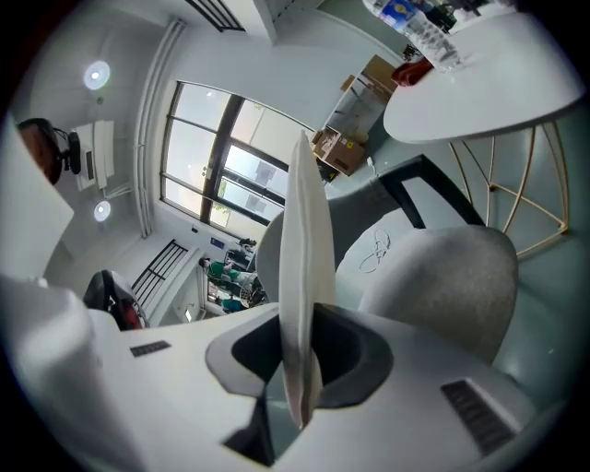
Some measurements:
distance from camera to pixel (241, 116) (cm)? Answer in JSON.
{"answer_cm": 221.5}
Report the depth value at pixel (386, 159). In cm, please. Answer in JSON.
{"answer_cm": 122.4}
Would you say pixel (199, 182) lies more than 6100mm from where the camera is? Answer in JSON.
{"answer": false}
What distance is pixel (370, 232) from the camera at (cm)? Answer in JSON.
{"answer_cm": 107.6}
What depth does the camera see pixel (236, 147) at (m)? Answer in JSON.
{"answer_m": 2.566}
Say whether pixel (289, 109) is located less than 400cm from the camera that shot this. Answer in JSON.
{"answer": true}
